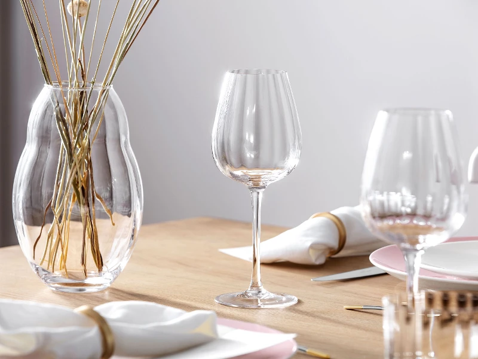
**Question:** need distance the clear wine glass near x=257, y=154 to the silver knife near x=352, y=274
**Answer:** Around 19.4 centimetres.

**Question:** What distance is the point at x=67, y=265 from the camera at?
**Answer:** The camera is 102.7 centimetres from the point at x=67, y=265.

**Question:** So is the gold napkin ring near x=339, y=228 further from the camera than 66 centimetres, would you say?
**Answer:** yes

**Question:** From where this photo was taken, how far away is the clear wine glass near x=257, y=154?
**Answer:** Depth: 98.9 centimetres.

